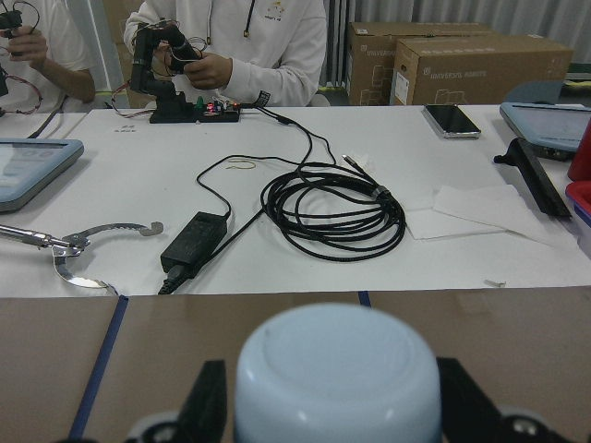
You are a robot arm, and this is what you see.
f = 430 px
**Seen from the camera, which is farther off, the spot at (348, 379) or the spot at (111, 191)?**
the spot at (111, 191)

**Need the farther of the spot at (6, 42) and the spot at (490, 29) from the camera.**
the spot at (490, 29)

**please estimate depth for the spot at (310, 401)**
0.103 m

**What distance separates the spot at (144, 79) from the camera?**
0.945 m

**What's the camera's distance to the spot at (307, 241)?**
0.620 m

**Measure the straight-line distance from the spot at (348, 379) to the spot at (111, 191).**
0.706 m

